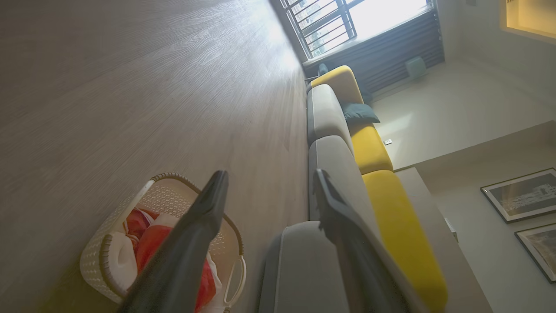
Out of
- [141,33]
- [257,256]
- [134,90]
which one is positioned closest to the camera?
[134,90]

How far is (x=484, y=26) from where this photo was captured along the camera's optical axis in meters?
2.486

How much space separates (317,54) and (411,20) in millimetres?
1364

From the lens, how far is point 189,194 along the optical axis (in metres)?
0.482

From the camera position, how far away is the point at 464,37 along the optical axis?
2869 mm

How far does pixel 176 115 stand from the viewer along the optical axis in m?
0.694

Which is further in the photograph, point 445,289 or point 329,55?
point 329,55

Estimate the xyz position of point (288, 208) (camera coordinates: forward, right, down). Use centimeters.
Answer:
(117.6, 6.9, 32.6)

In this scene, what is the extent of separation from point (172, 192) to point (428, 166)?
8.161 feet

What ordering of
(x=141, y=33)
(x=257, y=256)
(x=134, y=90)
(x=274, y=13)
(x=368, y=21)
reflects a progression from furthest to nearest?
(x=368, y=21) > (x=274, y=13) > (x=257, y=256) > (x=141, y=33) > (x=134, y=90)

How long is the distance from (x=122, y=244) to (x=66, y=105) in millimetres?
312

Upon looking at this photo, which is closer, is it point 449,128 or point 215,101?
point 215,101

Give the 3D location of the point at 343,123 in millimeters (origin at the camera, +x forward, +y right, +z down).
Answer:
(2099, 664, -258)

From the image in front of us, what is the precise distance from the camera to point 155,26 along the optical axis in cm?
74.5

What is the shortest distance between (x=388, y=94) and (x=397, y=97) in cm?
19.2

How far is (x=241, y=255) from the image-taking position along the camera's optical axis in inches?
20.38

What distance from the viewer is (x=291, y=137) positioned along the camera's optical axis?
165.7cm

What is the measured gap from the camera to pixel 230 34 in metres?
1.313

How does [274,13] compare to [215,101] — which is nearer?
[215,101]

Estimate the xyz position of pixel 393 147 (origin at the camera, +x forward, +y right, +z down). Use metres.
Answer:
(2.449, 1.362, -0.029)

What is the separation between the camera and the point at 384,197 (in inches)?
68.23

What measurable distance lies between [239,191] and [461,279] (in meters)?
1.571

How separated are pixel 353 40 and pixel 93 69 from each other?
3530 millimetres
